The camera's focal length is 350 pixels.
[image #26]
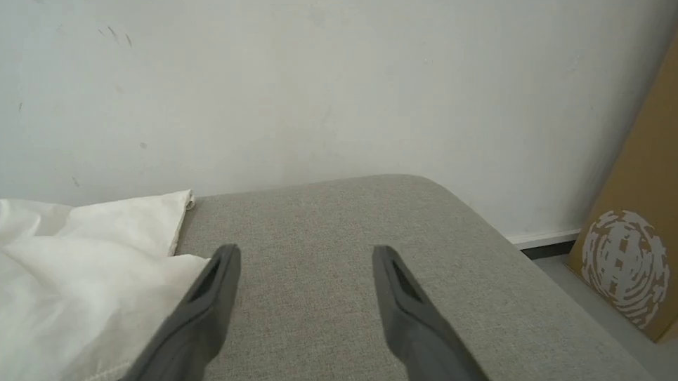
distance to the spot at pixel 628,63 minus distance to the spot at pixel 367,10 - 0.15 m
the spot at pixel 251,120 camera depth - 0.55 m
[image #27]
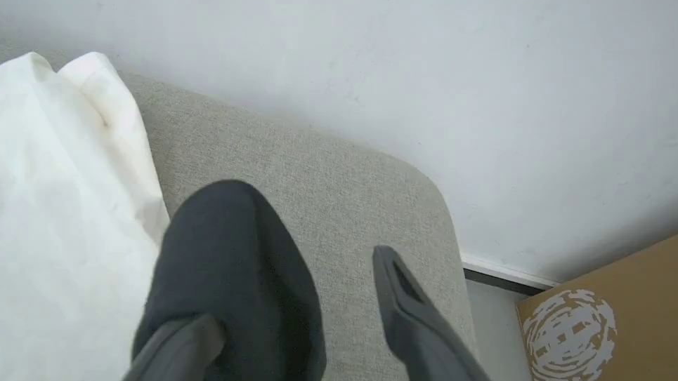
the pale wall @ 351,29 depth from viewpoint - 0.40 m
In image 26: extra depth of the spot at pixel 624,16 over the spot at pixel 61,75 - 0.16 m
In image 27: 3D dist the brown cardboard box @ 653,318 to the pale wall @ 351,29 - 0.65 m
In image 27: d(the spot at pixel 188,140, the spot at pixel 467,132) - 0.37 m
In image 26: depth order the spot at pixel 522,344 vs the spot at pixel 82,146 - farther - The spot at pixel 82,146
